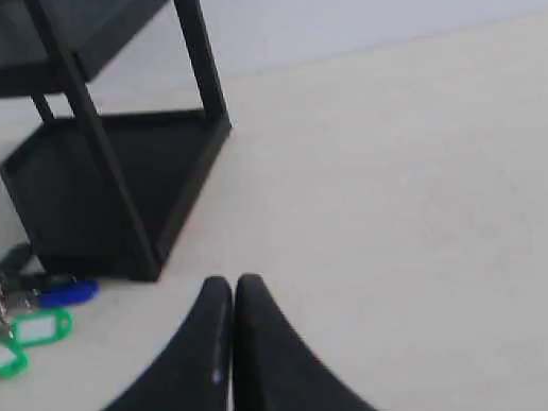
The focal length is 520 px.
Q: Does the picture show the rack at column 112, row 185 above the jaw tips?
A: yes
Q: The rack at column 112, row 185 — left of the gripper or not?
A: yes
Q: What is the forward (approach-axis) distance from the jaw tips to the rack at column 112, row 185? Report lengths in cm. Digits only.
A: 24.1
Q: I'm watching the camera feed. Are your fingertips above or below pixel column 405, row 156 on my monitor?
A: below
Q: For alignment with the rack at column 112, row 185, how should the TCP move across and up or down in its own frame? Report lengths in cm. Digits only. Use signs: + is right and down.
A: -8.4, 6.4
